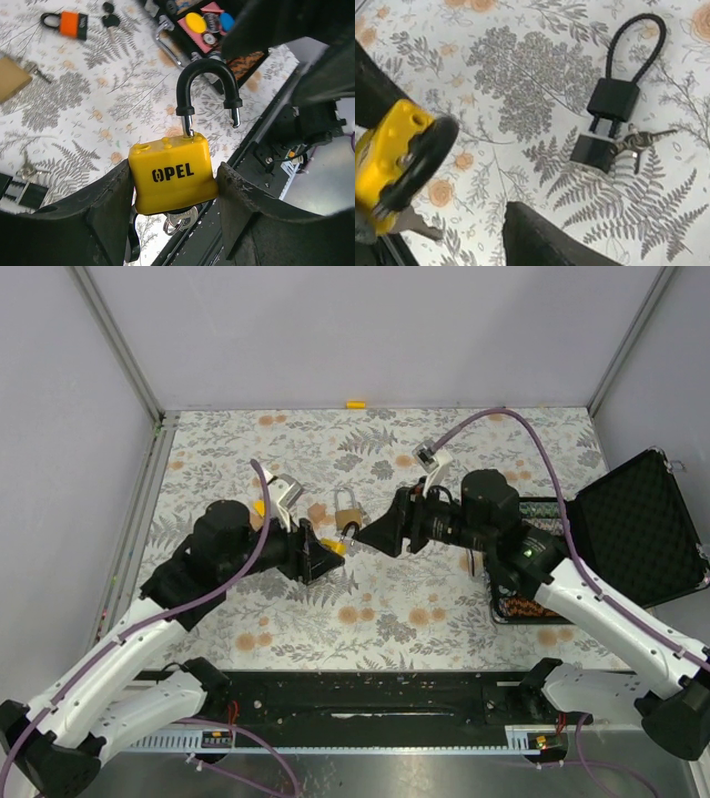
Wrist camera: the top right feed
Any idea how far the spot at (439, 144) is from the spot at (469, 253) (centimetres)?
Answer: Looks like 30.1 centimetres.
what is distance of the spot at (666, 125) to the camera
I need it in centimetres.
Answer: The depth is 44.1 centimetres.
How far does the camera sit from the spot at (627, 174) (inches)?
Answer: 17.3 inches.
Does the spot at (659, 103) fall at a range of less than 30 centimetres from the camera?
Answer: no
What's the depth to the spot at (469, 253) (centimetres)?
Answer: That's 47.0 centimetres.
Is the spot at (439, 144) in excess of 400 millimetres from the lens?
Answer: no
